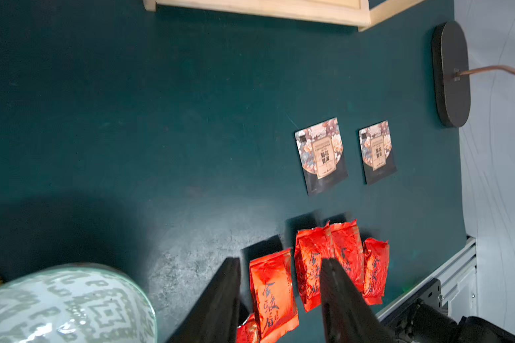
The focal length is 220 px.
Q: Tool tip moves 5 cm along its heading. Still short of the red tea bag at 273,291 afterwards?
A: yes
